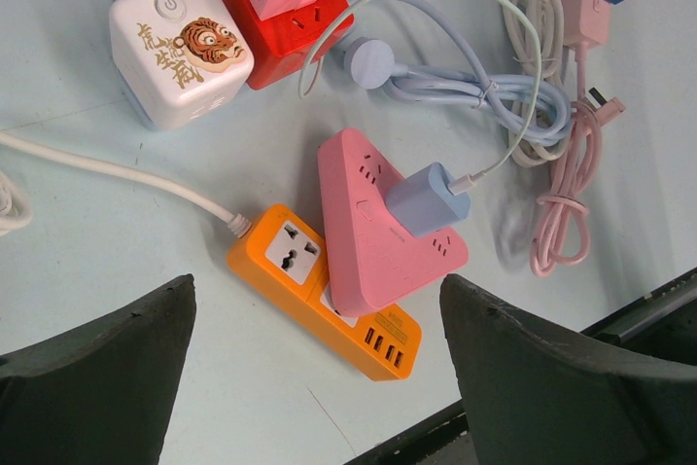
Turn the picture a quarter turn counterclockwise: would the orange power strip at (277, 258) be above or below the light-blue plug? below
A person stands opposite the camera, facing it. Is 'reach right from the light-blue plug' the right advice for getting the orange power strip at (277, 258)? yes
